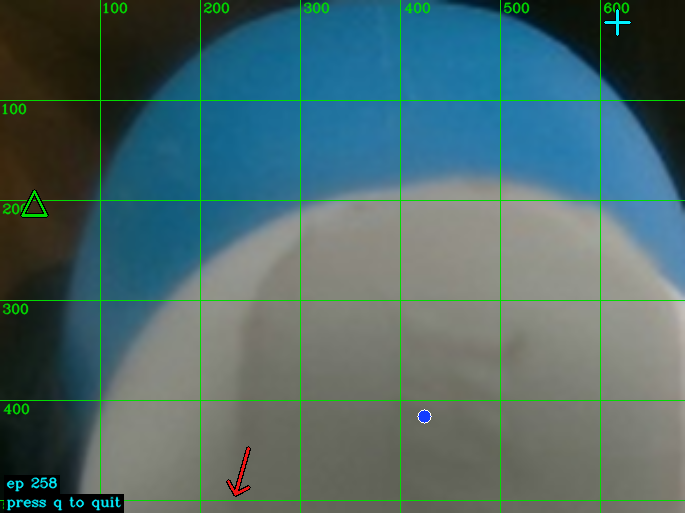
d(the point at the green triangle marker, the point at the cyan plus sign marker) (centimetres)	9
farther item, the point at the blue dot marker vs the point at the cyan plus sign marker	point at the cyan plus sign marker
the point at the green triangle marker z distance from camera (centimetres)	12
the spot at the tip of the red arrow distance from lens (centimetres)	6
